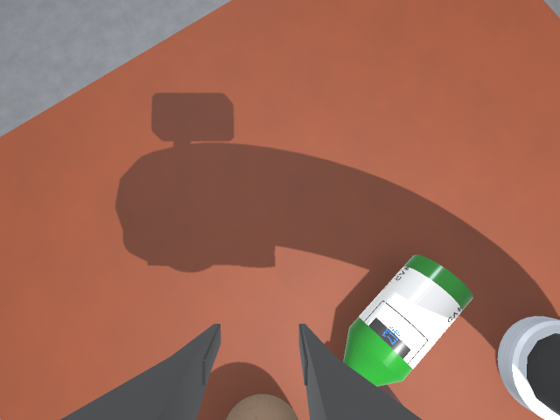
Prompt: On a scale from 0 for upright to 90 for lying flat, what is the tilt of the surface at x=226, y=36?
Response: Approx. 90°

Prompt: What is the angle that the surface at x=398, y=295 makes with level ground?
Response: Approx. 56°

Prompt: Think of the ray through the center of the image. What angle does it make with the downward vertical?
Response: Approx. 8°

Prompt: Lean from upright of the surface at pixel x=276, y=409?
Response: Approx. 4°

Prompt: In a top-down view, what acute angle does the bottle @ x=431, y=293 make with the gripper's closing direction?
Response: Approx. 46°

